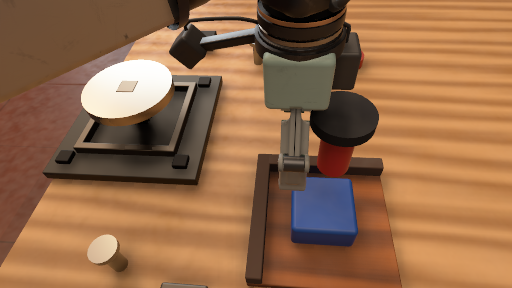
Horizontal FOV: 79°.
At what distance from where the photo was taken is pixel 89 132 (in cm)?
54.3

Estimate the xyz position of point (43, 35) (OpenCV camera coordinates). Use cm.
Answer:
(-7.9, -4.1, 11.6)

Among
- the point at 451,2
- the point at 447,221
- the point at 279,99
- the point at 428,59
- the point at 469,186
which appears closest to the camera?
the point at 279,99

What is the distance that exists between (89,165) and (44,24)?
453 millimetres

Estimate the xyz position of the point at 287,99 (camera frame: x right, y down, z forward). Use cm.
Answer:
(2.5, -3.5, 24.3)

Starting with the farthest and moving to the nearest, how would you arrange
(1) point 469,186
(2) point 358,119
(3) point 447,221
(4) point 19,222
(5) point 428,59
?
(4) point 19,222, (5) point 428,59, (1) point 469,186, (3) point 447,221, (2) point 358,119

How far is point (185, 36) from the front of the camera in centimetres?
24.4

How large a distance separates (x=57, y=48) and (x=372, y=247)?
40.6 cm

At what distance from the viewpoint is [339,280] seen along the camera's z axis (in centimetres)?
38.3

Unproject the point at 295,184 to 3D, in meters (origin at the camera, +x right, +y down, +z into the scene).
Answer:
(0.037, 0.038, 0.289)

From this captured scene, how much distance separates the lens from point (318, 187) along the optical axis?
0.418 metres

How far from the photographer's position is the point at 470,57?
670mm

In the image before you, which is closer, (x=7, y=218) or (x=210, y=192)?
(x=210, y=192)

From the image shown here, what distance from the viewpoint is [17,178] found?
1.480 meters

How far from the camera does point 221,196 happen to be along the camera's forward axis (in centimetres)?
48.2

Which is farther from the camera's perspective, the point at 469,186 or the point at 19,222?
the point at 19,222

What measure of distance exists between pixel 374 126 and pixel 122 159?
413 millimetres

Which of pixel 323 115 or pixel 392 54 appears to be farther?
pixel 392 54

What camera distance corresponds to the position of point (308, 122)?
26.0cm

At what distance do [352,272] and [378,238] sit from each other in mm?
61

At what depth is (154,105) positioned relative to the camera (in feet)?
1.598

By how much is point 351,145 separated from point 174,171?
316 mm

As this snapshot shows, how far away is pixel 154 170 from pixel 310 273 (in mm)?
284
